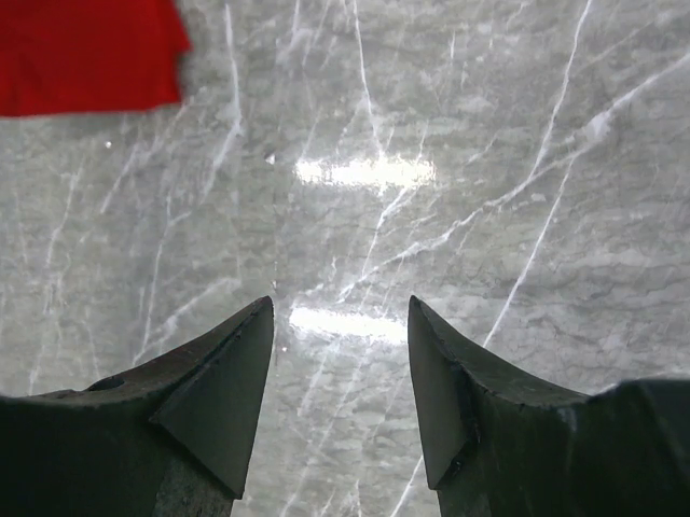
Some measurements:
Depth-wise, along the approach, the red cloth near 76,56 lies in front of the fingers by 0.284 m.
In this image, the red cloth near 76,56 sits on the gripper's left.
